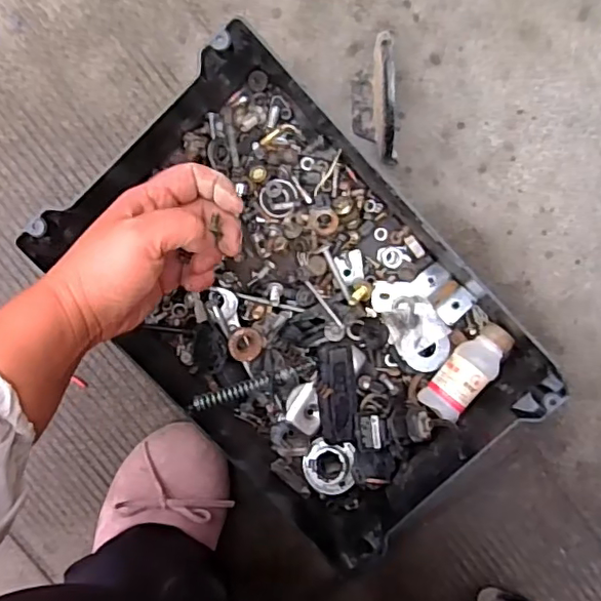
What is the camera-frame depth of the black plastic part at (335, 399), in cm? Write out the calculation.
Edges: (333, 343), (342, 443)
True span across the view ≈ 7.9 cm
Apparent span = √((342 - 333)² + (443 - 343)²) = 100 px
Focal length ≈ 580 px
Depth = focal length · true span / apparent span = 580 · 7.9 / 100 = 45.8 cm
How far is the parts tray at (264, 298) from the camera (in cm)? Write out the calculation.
Edges: (138, 138), (462, 469)
True span across the view ≈ 35.1 cm
Apparent span = √((462 - 138)² + (469 - 138)²) = 463 px
Depth = focal length · true span / apparent span = 580 · 35.1 / 463 = 44.0 cm
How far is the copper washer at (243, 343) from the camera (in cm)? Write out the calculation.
Edges: (227, 345), (264, 345)
True span across the view ≈ 2.8 cm
Apparent span = 264 - 227 = 37 px
Depth = focal length · true span / apparent span = 580 · 2.8 / 37 = 43.9 cm
